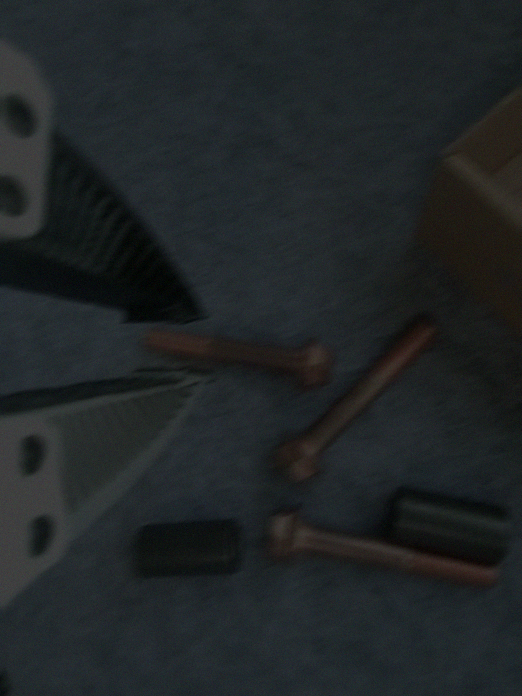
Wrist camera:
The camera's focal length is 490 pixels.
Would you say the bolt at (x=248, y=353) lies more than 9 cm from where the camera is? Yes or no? yes
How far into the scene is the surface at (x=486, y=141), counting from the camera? about 16 cm
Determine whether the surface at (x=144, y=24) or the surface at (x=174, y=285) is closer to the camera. the surface at (x=174, y=285)
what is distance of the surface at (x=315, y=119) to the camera about 21 cm
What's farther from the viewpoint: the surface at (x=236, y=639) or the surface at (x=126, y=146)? the surface at (x=126, y=146)
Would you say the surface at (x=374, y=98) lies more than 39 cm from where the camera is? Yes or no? no
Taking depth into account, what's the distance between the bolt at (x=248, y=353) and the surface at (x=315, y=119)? about 11 cm
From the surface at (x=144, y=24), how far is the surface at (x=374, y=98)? about 12 cm
